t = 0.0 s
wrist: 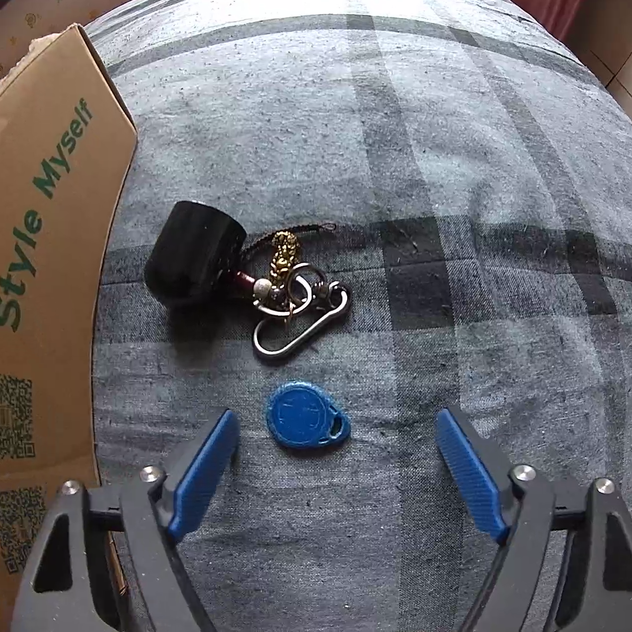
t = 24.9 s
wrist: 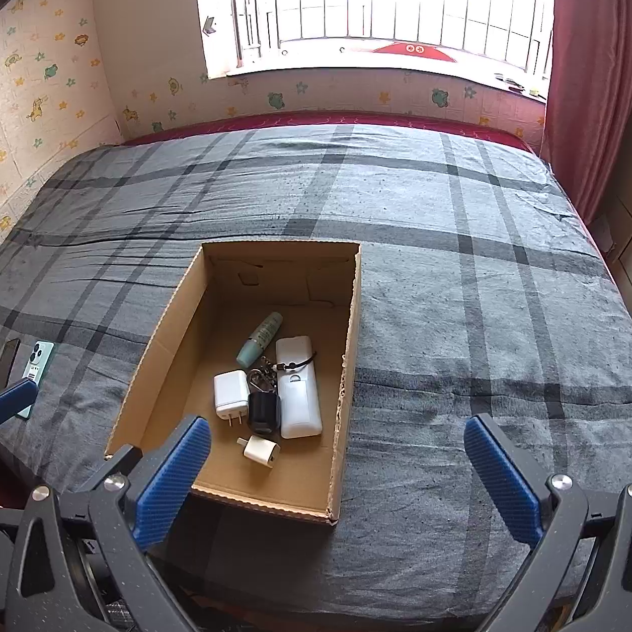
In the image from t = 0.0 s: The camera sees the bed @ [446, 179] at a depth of 14.7 cm.
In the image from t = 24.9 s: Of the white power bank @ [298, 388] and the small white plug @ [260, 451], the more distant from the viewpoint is the white power bank.
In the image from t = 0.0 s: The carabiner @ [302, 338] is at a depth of 12.9 cm.
